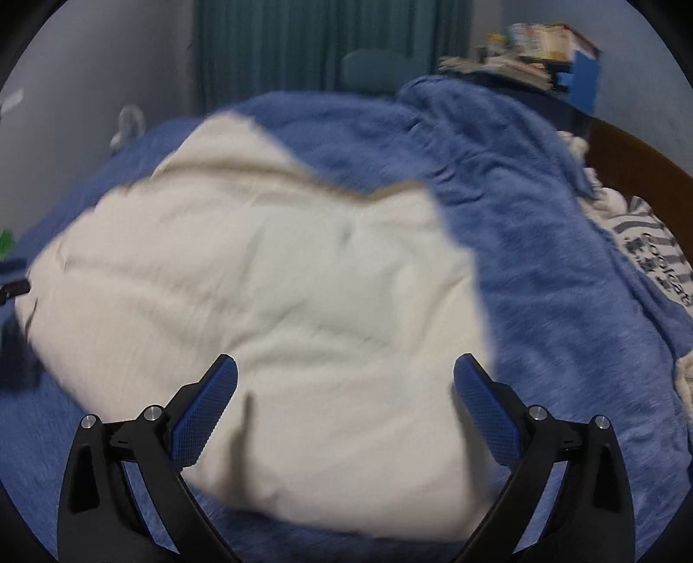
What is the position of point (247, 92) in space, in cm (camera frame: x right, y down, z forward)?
(-79.5, -153.5, 161.1)

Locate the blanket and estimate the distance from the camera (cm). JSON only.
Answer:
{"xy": [541, 238], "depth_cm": 26.6}

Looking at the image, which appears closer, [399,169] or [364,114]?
[399,169]

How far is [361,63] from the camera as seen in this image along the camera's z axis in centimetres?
91.7

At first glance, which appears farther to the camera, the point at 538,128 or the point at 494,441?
the point at 538,128

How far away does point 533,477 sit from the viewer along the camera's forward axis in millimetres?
39

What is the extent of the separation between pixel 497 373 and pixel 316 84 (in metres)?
2.112

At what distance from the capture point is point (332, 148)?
0.499 metres

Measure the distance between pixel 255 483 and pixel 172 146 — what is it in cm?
83.0

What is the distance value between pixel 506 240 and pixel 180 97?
263.1cm

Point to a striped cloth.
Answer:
(650, 247)

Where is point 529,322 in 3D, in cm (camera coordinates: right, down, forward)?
(17.0, 3.6, 20.6)

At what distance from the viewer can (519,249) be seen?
0.282 metres

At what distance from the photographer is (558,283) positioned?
21.7 centimetres

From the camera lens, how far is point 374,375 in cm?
15.1

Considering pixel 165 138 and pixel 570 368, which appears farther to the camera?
pixel 165 138

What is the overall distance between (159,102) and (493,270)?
248.5cm

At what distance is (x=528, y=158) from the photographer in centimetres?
43.0

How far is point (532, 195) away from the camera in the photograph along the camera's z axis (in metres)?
0.333
